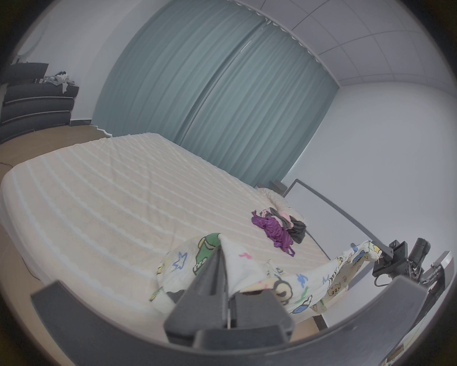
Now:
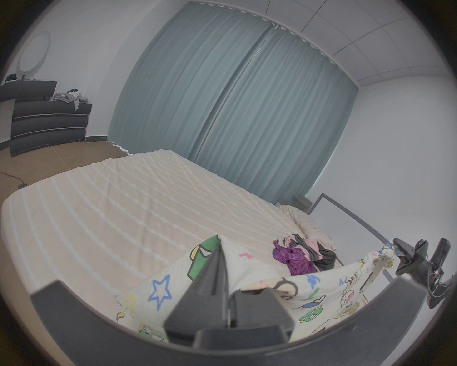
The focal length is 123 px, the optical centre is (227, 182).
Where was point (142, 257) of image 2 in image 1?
[150, 211]
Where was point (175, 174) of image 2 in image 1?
[165, 154]
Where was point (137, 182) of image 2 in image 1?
[135, 158]
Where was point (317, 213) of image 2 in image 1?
[291, 195]
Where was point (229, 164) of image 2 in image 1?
[212, 148]
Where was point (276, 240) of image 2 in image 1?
[254, 211]
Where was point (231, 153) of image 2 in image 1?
[214, 138]
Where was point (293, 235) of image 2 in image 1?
[269, 208]
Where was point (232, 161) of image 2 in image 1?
[215, 146]
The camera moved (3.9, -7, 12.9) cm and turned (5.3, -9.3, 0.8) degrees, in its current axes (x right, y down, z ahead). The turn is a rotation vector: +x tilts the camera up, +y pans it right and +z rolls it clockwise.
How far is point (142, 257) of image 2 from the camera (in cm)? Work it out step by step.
Same point in image 1: (150, 211)
Lens distortion: too large to triangulate
Depth ~ 27.0 cm
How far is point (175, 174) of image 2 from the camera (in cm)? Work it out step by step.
Same point in image 1: (165, 154)
Lens distortion: too large to triangulate
Depth ~ 84.6 cm
